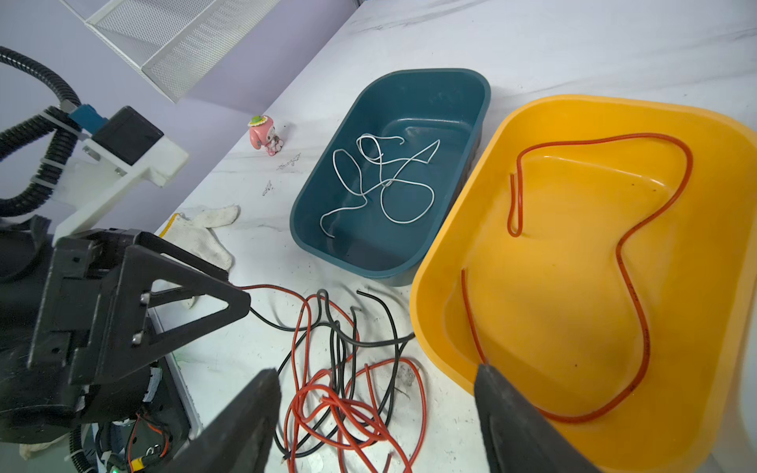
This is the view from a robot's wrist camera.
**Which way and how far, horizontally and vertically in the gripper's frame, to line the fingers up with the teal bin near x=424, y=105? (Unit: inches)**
It's 2.8 in right and 2.6 in up.

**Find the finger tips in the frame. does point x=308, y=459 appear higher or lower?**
In the frame, point x=308, y=459 appears lower than the finger tips.

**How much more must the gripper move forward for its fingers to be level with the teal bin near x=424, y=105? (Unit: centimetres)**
About 32.1 cm, forward only.

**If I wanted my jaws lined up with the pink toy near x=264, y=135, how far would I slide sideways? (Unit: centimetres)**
Approximately 17.4 cm left.

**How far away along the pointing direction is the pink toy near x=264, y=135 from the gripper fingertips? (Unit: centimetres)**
39.3 cm from the fingertips.

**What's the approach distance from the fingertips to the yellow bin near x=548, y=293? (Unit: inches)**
About 4.6 in.

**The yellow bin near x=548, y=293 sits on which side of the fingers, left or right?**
The answer is right.

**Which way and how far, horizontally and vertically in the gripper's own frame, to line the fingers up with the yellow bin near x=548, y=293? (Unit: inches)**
Shift 5.9 in right and 2.4 in down.

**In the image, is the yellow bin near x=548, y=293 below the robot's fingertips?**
No.

